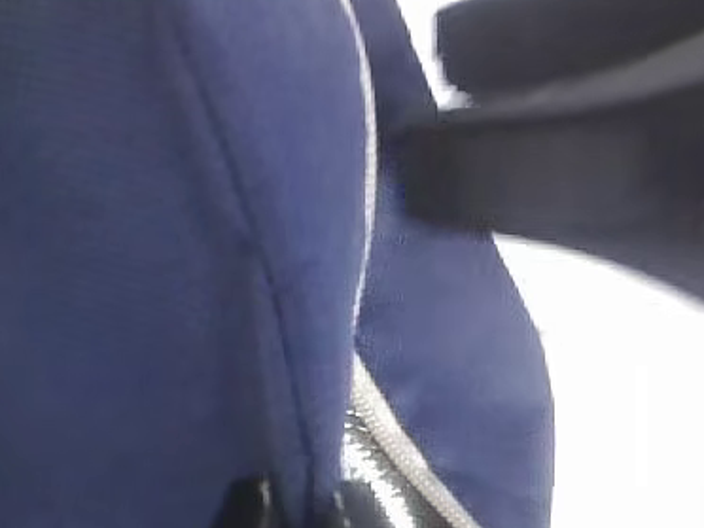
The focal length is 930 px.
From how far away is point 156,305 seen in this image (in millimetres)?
122

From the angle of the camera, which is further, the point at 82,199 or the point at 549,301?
the point at 549,301

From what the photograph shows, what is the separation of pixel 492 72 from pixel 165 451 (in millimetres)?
145

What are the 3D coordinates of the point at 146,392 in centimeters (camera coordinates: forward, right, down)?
(12.5, -2.8, 1.8)

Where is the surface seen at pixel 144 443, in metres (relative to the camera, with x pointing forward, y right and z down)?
(0.126, -0.029, 0.025)

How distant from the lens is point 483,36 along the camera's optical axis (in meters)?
0.23

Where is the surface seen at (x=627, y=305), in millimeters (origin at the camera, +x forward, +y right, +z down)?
(584, 167, 26)

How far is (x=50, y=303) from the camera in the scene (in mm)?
124

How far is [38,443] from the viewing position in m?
0.13

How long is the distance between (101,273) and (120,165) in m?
0.01

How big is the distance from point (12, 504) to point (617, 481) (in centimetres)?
46.6

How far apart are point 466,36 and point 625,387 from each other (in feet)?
1.24

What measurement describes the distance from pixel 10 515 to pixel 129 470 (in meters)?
0.02

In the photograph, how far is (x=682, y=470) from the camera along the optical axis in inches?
23.43

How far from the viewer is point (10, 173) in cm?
12.0

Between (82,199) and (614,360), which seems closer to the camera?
(82,199)

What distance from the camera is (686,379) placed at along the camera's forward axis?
2.037 feet

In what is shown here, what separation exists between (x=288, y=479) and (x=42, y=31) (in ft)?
0.21

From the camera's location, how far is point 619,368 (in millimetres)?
565

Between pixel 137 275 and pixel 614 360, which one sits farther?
pixel 614 360

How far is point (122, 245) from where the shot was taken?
0.397ft
